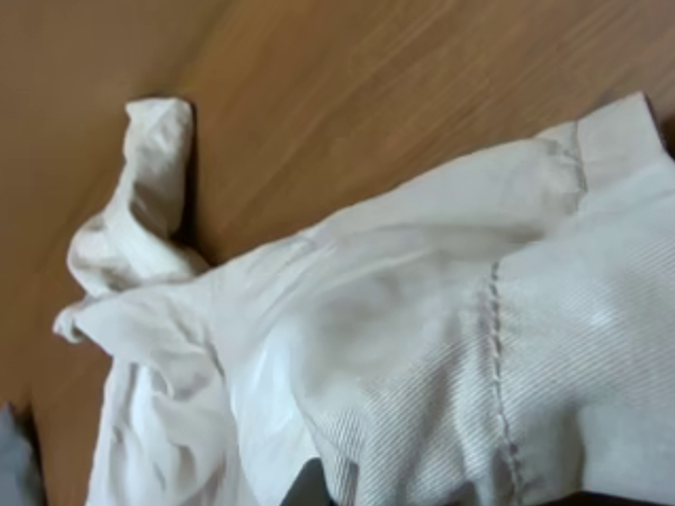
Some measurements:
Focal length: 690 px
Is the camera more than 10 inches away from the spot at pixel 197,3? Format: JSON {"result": true}
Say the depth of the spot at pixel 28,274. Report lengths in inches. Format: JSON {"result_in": 30.2}
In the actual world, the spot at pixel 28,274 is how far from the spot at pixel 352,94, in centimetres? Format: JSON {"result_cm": 52.1}
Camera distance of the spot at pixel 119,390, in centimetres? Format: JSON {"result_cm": 49.9}
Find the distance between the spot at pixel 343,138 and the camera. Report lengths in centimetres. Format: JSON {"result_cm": 40.4}
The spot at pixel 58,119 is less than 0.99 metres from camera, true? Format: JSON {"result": true}
